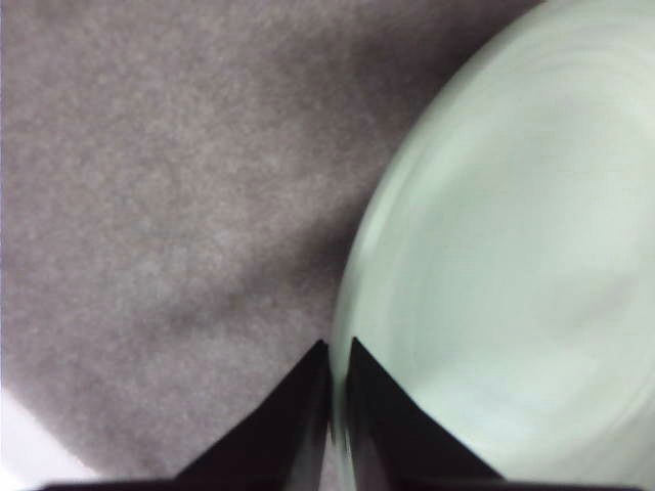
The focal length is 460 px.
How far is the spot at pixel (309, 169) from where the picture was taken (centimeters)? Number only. 14.4
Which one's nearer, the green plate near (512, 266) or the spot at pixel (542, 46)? spot at pixel (542, 46)
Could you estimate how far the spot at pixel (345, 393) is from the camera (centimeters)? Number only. 10.7
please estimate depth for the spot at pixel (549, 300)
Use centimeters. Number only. 16.2
